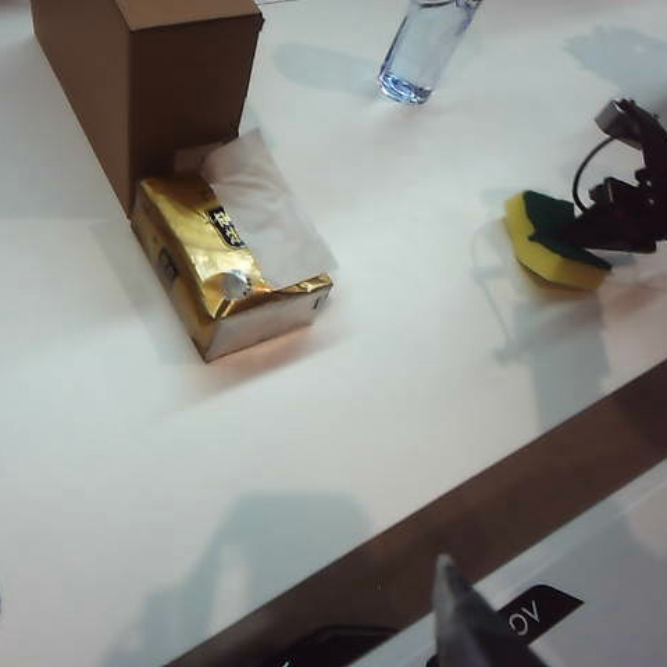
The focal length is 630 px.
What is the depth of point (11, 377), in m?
0.43
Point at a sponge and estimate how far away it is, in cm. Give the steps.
Position in the image: (538, 218)
Edge pixels: (521, 193), (579, 288)
Size in the image = sqrt((579 - 521)^2 + (288 - 193)^2) = 111 px
Actual size ≈ 10.5 cm
Depth = focal length * actual size / size in the image = 630 * 10.5 / 111 = 59.6 cm
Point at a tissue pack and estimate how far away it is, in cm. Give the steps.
Position in the image: (227, 305)
Edge pixels: (189, 175), (275, 336)
Size in the image = sqrt((275 - 189)^2 + (336 - 175)^2) = 183 px
Actual size ≈ 13.7 cm
Depth = focal length * actual size / size in the image = 630 * 13.7 / 183 = 47.2 cm
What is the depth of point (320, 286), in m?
0.47
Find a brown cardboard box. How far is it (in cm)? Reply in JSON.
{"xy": [153, 72], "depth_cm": 40.6}
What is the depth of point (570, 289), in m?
0.60
